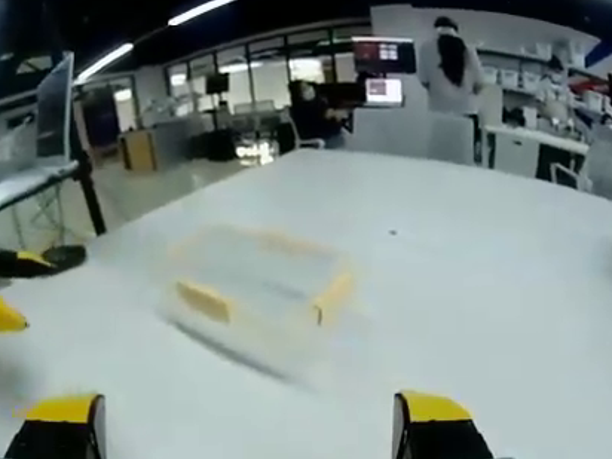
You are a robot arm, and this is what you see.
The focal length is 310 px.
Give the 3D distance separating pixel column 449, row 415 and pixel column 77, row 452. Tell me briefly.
I get 11.3 centimeters.
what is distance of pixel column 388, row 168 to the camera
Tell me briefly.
Depth: 88.4 centimeters.
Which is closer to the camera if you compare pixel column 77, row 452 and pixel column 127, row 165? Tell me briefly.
Pixel column 77, row 452 sits closer.
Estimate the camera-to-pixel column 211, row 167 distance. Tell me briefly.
The camera is 433.9 centimeters from pixel column 211, row 167.
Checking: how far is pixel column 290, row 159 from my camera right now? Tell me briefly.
Pixel column 290, row 159 sits about 103.2 centimeters away.
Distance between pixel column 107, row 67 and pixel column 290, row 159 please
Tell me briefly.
Straight line: 532.2 centimeters.
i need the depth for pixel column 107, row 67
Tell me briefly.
Close to 421.3 centimeters.
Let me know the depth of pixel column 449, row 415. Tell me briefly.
About 8.4 centimeters.
